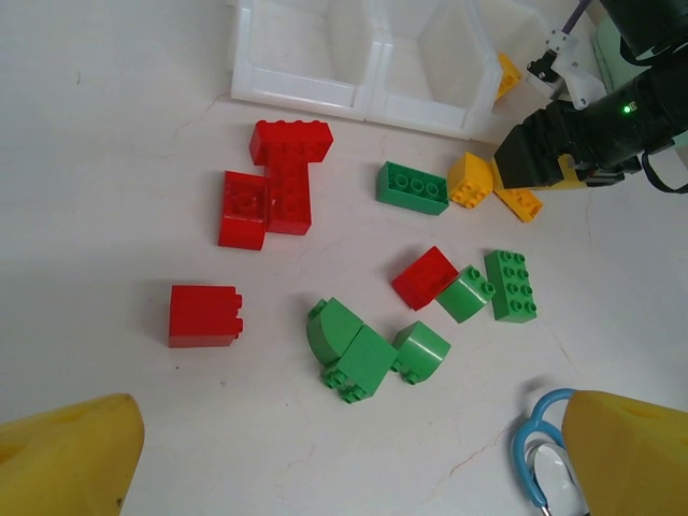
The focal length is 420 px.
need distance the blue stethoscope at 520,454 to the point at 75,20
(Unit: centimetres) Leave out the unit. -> 49.5
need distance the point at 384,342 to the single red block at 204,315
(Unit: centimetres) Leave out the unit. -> 12.0
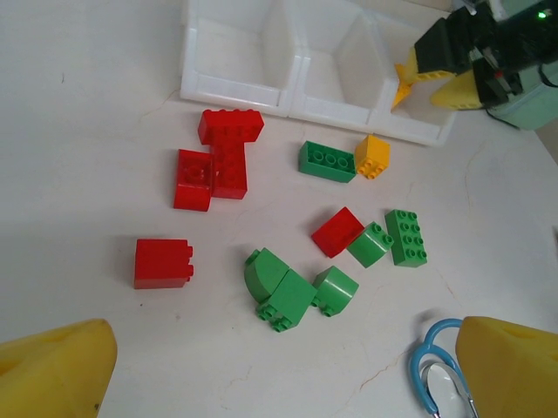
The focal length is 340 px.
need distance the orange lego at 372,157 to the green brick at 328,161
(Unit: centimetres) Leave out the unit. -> 6.1
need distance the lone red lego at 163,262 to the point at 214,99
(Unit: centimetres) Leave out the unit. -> 19.8
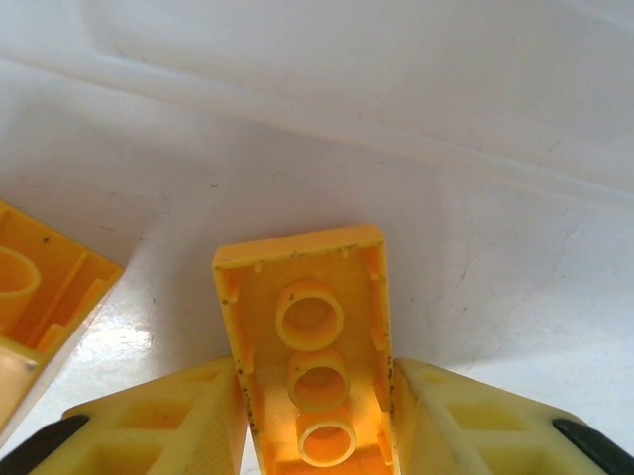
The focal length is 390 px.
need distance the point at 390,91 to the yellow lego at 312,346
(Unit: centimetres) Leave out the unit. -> 5.3
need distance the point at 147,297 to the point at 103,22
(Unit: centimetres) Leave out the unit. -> 5.2
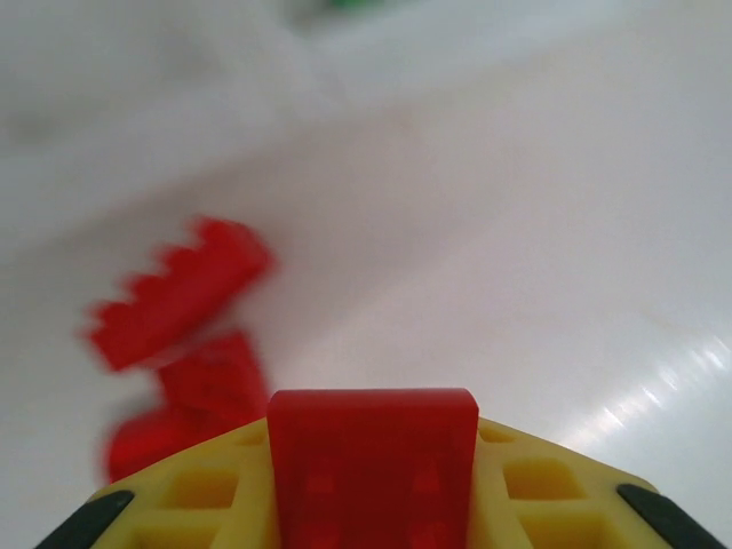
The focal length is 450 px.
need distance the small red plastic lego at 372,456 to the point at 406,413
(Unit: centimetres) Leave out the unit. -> 0.8
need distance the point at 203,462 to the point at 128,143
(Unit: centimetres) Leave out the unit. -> 15.4
